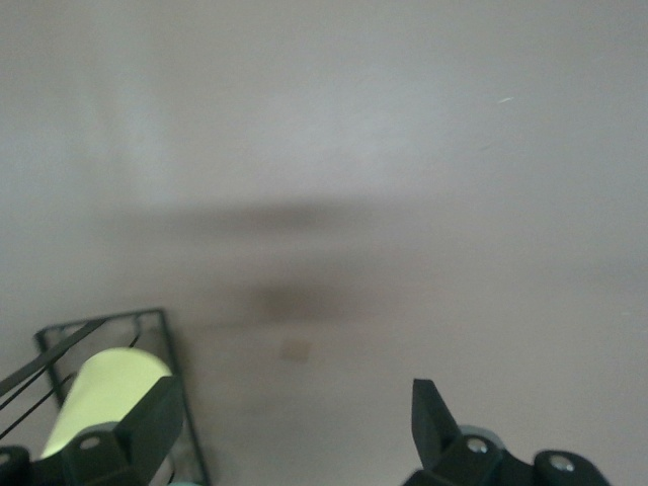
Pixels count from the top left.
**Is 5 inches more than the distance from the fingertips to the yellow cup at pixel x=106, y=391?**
Nope.

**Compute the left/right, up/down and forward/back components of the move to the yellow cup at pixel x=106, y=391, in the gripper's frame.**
Left by 6.1 inches, down by 2.6 inches, forward by 5.0 inches.

